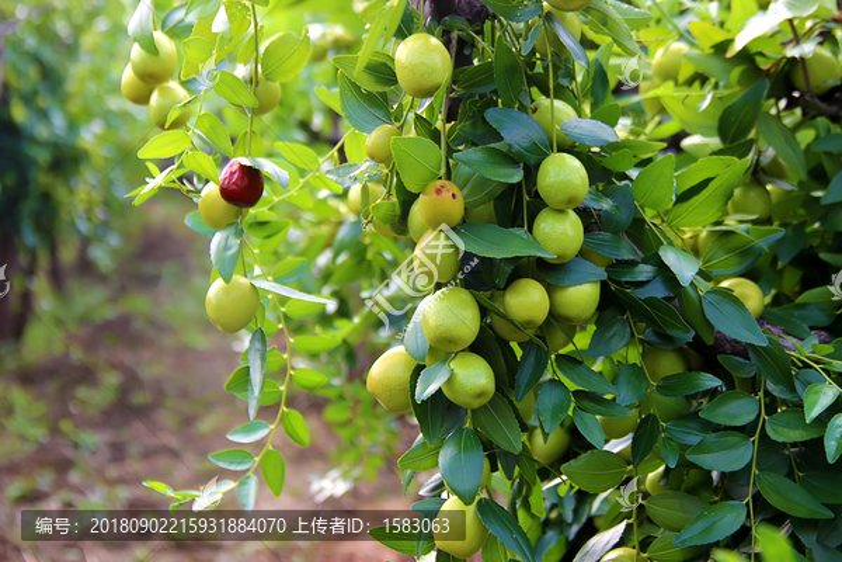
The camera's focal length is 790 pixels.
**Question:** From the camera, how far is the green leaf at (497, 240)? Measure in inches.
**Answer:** 13.8in

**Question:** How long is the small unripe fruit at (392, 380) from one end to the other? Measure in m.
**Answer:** 0.031m

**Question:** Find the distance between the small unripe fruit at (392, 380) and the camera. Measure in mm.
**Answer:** 385mm

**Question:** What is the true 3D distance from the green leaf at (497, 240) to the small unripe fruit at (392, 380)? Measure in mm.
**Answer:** 89mm

